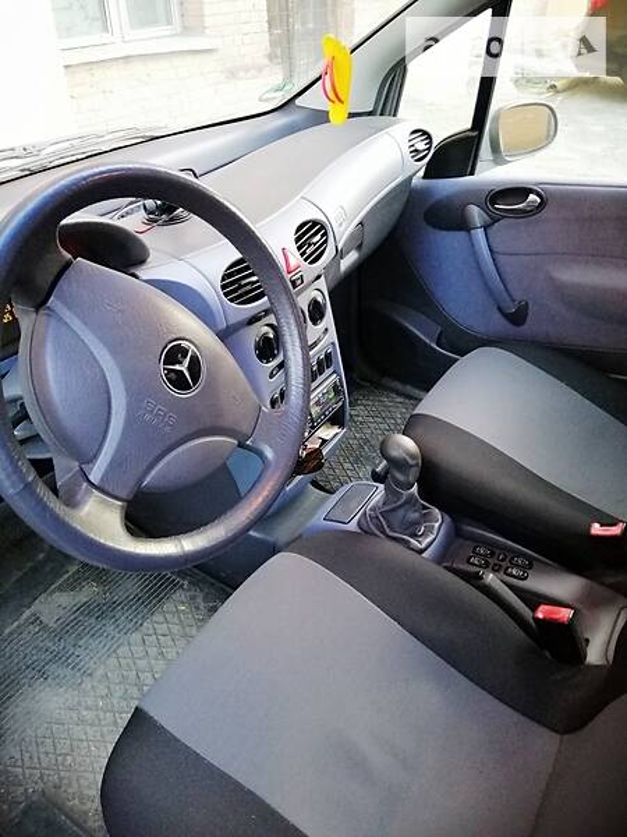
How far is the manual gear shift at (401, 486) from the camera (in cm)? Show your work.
Edge pixels: (408, 437), (381, 536)
Real span ≈ 15.3 cm
Apparent span = √((408 - 381)² + (536 - 437)²) = 103 px
Focal length ≈ 630 px
Distance from the camera = focal length · real span / apparent span = 630 · 15.3 / 103 = 93.6 cm
